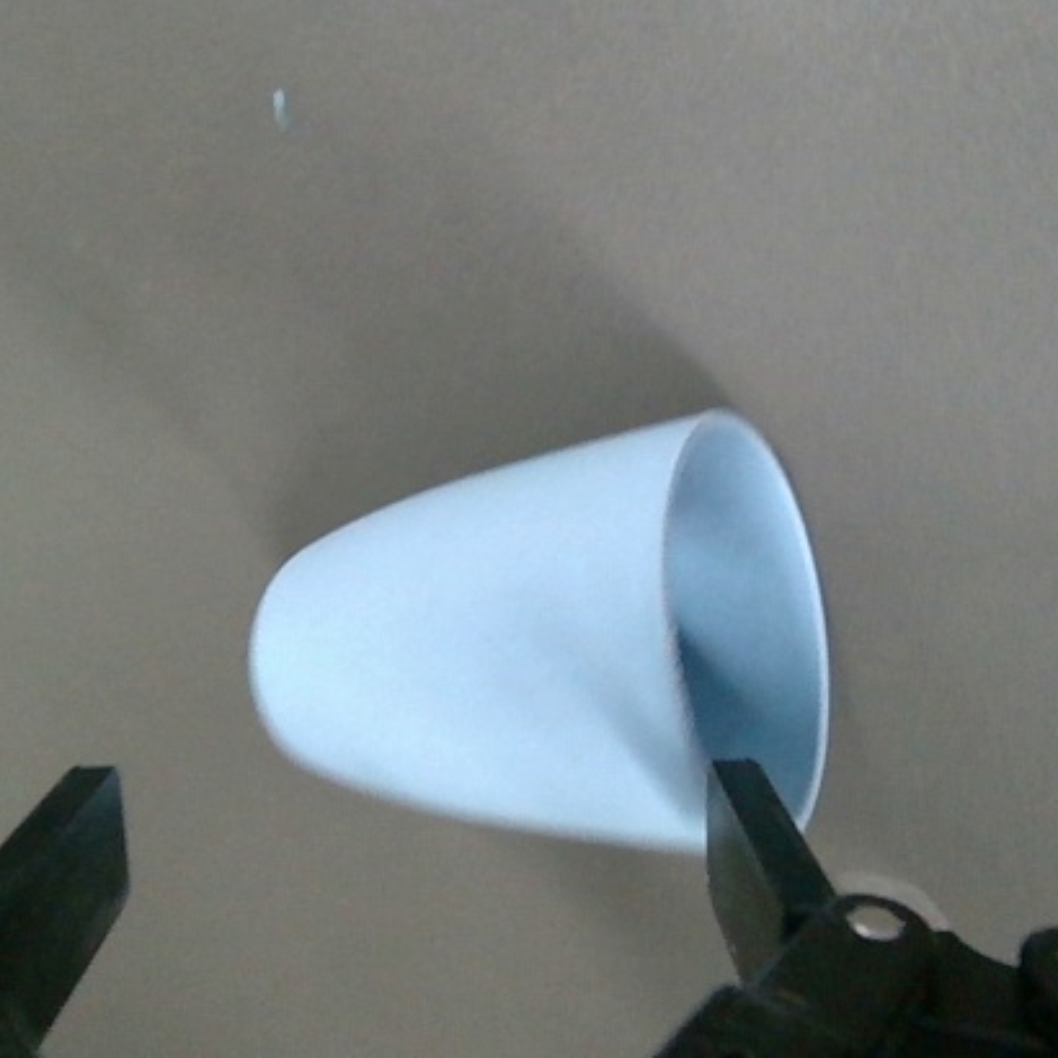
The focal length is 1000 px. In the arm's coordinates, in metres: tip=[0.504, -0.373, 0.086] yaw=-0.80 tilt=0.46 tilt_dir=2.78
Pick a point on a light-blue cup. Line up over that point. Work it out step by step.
Light-blue cup: pixel (512, 648)
Spot straight below the gripper: (470, 764)
Error right in the image: about 0.009 m
Error up in the image: about 0.025 m
Image right, in the arm's axes = (cos(yaw), sin(yaw)) = (cos(-0.80), sin(-0.80)) = (0.697, -0.717)
Image up, in the arm's axes = (-sin(yaw), cos(yaw)) = (0.717, 0.697)
Move = error right * image right + error up * image up = 0.009 * (0.697, -0.717) + 0.025 * (0.717, 0.697) = (0.024, 0.011) m
New position = tip + move = (0.504, -0.373) + (0.024, 0.011) = (0.528, -0.362) m
Length of the move = sqrt(0.024^2 + 0.011^2) = 0.026 m
Lined up already (within 0.02 m)? 0.026 >= 0.02, so no
